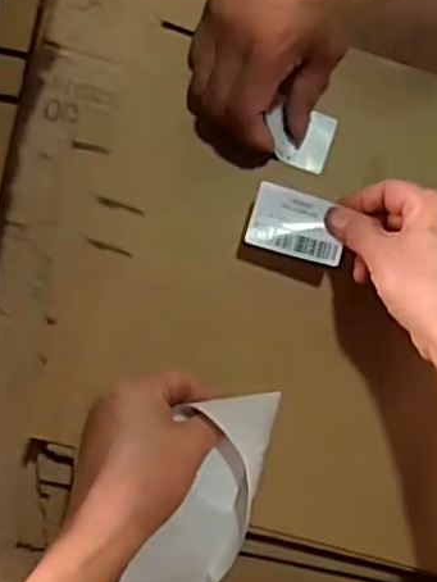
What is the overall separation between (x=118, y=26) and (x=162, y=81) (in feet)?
0.169

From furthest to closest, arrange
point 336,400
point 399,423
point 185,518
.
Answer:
point 336,400, point 399,423, point 185,518

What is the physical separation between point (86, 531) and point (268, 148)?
0.248 metres

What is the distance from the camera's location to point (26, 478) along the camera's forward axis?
0.546 m

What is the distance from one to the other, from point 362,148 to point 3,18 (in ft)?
0.769

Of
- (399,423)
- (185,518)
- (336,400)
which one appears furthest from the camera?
(336,400)

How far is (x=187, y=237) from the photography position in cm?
56.8

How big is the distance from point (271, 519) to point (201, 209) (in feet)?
0.747

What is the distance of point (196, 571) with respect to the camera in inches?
17.65

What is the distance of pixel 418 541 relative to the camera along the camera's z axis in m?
0.492

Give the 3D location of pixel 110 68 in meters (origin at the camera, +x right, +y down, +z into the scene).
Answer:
(-0.077, -0.161, 0.572)

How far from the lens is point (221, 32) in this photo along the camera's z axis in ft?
1.520

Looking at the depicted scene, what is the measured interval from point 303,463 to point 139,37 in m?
0.331

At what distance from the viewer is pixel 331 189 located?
1.663ft

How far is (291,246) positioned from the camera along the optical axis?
479 mm

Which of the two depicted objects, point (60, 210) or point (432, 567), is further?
point (60, 210)

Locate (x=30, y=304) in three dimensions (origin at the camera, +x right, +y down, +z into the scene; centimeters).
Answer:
(-13.4, 1.0, 56.2)

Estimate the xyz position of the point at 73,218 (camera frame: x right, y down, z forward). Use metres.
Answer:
(-0.102, -0.051, 0.559)

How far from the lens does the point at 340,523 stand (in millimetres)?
529

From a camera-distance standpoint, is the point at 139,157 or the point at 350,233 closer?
the point at 350,233

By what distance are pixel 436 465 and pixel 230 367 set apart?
0.544ft

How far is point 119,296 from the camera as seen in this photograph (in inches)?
22.04

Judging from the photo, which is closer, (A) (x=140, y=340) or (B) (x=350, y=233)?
(B) (x=350, y=233)
